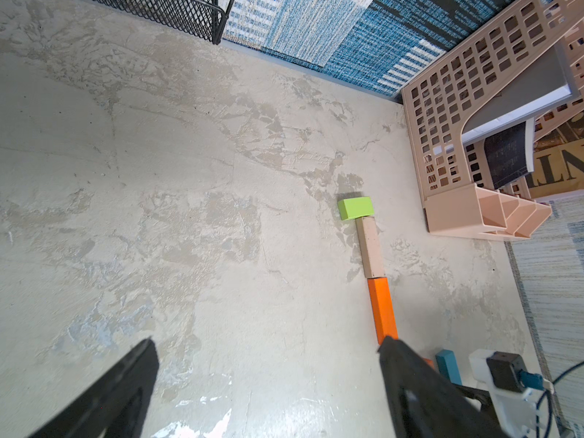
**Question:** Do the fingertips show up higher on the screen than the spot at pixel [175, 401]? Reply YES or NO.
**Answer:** YES.

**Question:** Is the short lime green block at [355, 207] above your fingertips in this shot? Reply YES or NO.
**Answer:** YES.

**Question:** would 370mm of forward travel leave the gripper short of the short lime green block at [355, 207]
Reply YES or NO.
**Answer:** NO.

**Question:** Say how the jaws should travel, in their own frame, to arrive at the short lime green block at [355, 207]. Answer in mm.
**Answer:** Right 121mm, down 78mm and forward 285mm.

